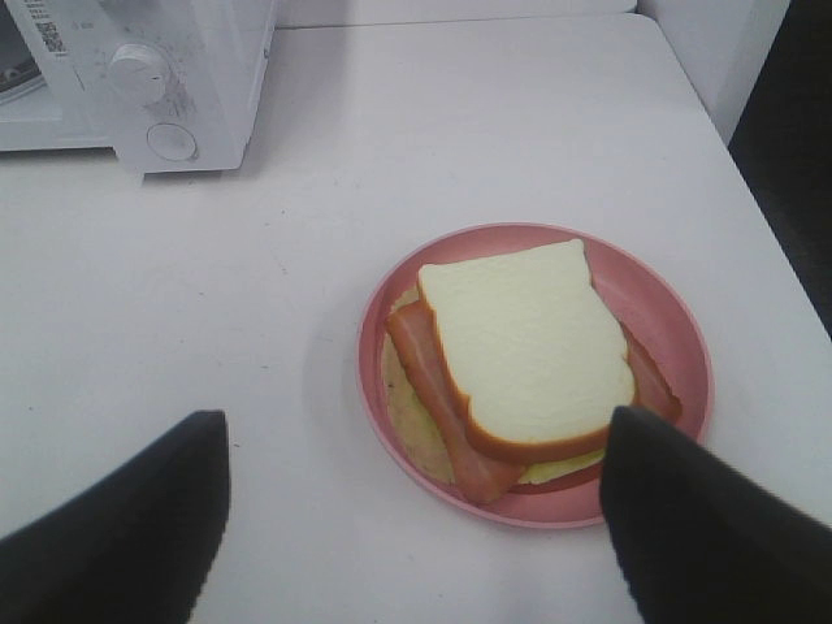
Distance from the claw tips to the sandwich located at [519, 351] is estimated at 0.246 m.
